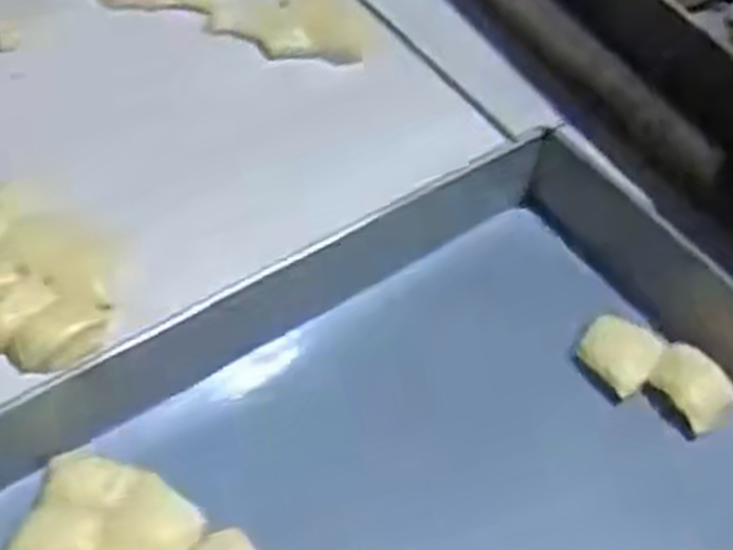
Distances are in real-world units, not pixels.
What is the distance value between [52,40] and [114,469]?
0.36 m

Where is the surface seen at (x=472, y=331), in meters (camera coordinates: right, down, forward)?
(0.069, 0.038, 0.734)

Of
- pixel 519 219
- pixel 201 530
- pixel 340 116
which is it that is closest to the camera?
pixel 201 530

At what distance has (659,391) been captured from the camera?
62.7cm

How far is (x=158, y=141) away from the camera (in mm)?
817

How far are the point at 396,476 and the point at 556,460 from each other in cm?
10.8

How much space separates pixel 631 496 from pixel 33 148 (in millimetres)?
477

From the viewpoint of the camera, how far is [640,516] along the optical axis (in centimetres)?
68.7

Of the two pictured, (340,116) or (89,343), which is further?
(340,116)

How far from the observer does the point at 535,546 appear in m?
0.72

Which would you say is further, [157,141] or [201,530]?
[157,141]

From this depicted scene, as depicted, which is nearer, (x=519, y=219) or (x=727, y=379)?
(x=727, y=379)

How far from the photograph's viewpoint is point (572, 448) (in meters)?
0.71

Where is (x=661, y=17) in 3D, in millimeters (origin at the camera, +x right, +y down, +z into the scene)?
(181, -159, 701)

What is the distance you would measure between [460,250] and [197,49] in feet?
0.82

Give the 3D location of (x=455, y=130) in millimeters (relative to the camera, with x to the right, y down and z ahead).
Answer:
(62, -101, 783)

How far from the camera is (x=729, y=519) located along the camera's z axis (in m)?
0.65

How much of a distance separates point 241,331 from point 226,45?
0.21m

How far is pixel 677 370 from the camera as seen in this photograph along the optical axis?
0.63 m

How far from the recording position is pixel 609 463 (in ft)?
2.29

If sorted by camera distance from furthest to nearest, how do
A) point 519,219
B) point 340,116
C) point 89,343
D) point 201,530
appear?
1. point 340,116
2. point 519,219
3. point 89,343
4. point 201,530

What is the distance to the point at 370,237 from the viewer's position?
783mm

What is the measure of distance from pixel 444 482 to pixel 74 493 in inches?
10.73
